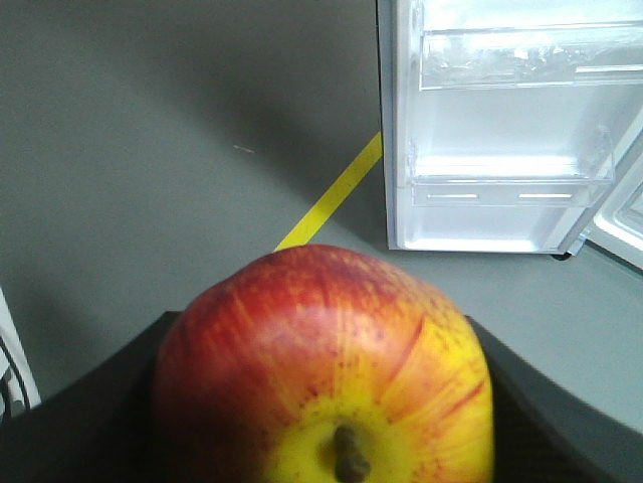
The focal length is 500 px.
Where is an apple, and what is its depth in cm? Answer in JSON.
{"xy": [323, 366], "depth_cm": 8.6}
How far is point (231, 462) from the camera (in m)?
0.087
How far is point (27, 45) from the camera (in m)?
1.790
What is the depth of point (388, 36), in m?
0.595
